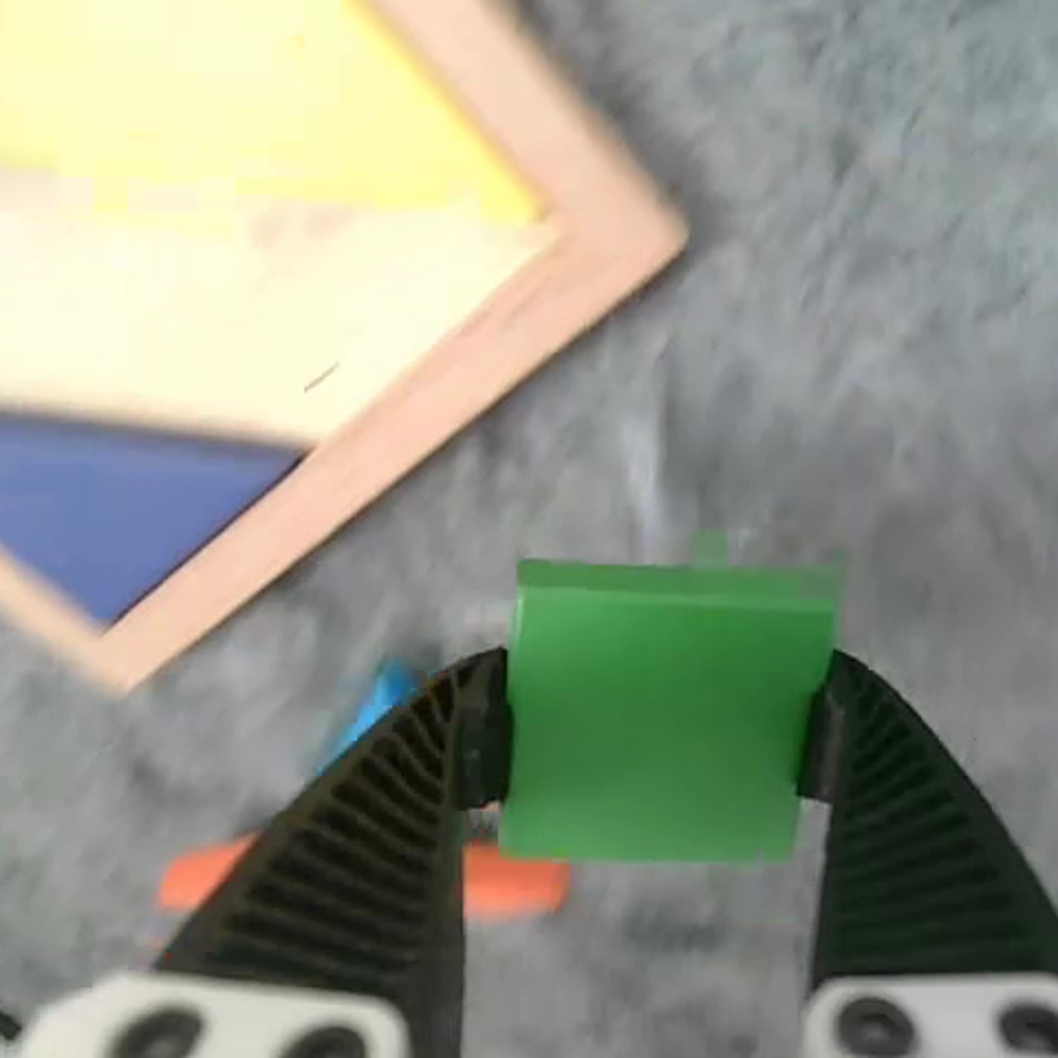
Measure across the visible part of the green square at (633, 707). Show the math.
Real size ≈ 3.6 cm
Edges: (510, 702), (807, 716)
Size in the image = √((807 − 510)² + (716 − 702)²) = 297 px
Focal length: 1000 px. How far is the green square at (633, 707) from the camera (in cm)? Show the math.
Depth = focal length × real size / size in the image = 1000 × 3.6 / 297 = 12.1 cm
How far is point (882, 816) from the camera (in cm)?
9.8
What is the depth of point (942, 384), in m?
0.141
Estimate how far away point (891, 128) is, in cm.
12.5
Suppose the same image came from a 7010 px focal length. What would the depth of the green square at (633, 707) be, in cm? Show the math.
Depth = focal length × real size / size in the image = 7010 × 3.6 / 297 = 85.0 cm
